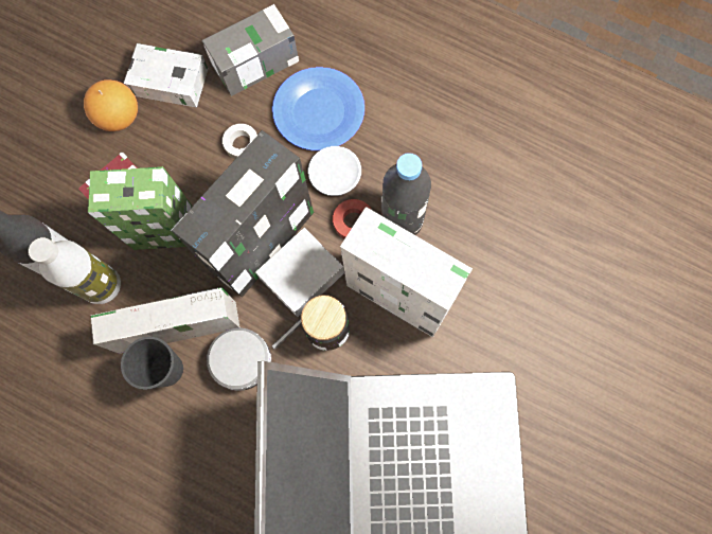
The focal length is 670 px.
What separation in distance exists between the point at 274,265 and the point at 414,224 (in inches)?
8.20

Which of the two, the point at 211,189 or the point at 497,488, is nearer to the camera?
the point at 211,189

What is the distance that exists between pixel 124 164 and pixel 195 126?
0.124m

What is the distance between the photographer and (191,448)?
0.938m

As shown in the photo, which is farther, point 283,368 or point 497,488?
point 497,488

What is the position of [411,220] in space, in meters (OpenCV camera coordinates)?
(0.077, -0.064, 0.929)

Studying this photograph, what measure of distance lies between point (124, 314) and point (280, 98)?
0.412 meters

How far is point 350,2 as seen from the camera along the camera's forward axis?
1118 millimetres

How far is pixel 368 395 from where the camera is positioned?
93.8 centimetres

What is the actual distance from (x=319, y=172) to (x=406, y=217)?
0.191 metres

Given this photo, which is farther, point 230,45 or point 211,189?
point 230,45

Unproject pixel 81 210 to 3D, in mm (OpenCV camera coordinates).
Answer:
(-417, -86, 1034)

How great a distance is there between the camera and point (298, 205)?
93.7cm

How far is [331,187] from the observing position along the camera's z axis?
102.9 centimetres

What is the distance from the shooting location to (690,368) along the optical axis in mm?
947

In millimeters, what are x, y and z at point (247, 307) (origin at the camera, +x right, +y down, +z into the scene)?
(-159, 60, 988)

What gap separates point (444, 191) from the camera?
1027 millimetres

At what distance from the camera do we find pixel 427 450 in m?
0.916

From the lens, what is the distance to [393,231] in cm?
79.7

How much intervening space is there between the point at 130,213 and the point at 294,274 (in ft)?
0.765

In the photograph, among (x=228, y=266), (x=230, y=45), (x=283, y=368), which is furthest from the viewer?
(x=230, y=45)

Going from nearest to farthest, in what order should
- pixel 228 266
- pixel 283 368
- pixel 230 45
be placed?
pixel 283 368 < pixel 228 266 < pixel 230 45

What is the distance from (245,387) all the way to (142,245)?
26.3cm
